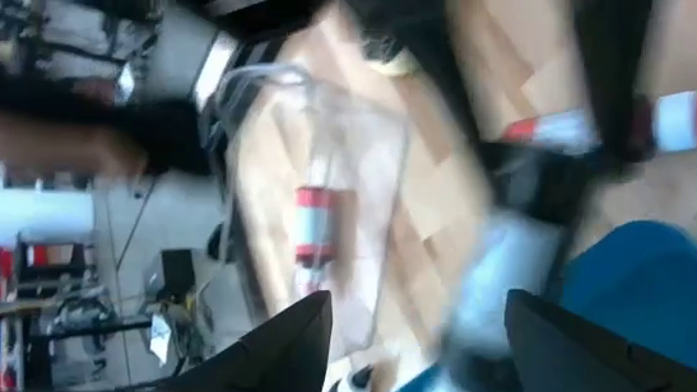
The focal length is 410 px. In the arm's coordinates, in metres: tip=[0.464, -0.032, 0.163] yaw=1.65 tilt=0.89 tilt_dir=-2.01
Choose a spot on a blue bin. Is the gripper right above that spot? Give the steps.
Blue bin: pixel (647, 287)
Spot straight below the gripper: (459, 299)
Gap right in the picture ≈ 0.008 m
Gap up in the picture ≈ -0.006 m (measured in the arm's xy plane; from this camera angle, the point appears above the landing spot)
Picture right, in the arm's axes = (cos(yaw), sin(yaw)) = (cos(1.65), sin(1.65)) = (-0.079, 0.997)
Picture up, in the arm's axes = (-sin(yaw), cos(yaw)) = (-0.997, -0.079)
Move = gap right * picture right + gap up * picture up = 0.008 * (-0.079, 0.997) + (-0.006) * (-0.997, -0.079) = (0.005, 0.008) m
Goal = tip + move = (0.464, -0.032) + (0.005, 0.008) = (0.469, -0.024) m
Distance to move = sqrt(0.005^2 + 0.008^2) = 0.009 m
Lined up (within 0.02 m)? 0.009 < 0.02, so yes
